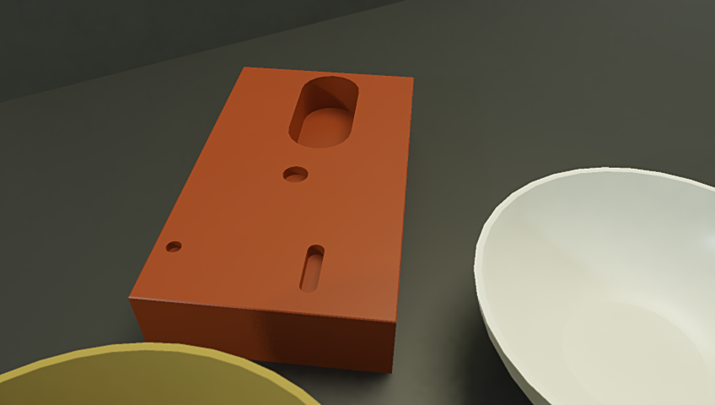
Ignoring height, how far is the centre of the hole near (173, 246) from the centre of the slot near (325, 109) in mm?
132 millimeters
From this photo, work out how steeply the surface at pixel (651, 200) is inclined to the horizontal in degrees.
65°
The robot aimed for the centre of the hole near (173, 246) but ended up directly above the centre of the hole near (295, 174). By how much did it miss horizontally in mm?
74 millimeters
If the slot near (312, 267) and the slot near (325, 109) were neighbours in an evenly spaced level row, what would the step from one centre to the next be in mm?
127 millimeters
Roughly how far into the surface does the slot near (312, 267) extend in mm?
7 millimeters
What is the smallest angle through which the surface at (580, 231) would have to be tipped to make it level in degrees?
54°
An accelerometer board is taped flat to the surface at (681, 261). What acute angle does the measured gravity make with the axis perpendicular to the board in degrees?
45°
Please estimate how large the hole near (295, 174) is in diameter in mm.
13 millimeters
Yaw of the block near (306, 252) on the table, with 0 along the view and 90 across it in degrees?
6°
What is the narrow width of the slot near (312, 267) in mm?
8 millimeters
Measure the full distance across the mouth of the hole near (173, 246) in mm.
7 millimeters
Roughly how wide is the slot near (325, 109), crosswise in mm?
36 millimeters
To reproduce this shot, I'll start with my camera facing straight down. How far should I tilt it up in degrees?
48°
